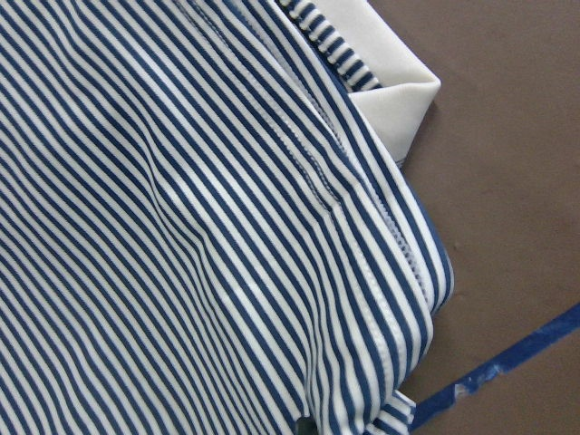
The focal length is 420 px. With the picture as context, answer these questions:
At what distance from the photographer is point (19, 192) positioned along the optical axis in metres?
0.23

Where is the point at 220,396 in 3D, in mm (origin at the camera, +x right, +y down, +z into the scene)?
(-33, 85, 198)

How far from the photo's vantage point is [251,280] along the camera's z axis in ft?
0.59

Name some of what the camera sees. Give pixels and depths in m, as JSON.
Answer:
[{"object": "collar", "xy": [398, 101], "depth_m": 0.184}]

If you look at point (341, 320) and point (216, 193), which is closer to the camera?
point (341, 320)

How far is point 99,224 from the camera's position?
0.22m

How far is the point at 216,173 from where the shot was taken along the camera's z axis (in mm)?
189

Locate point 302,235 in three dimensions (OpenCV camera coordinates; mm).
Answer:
(5, 8, 180)

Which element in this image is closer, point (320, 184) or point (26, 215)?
point (320, 184)

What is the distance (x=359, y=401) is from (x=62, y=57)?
21.4cm

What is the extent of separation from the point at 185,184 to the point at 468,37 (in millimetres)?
145

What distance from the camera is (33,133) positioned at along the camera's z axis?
21.9cm

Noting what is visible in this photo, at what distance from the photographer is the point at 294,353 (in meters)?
0.17

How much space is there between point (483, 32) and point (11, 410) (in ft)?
1.03

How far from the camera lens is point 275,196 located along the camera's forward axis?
0.600 ft

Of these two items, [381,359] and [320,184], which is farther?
[320,184]

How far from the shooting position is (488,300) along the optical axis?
0.636 ft

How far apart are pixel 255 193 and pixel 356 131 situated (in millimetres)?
51
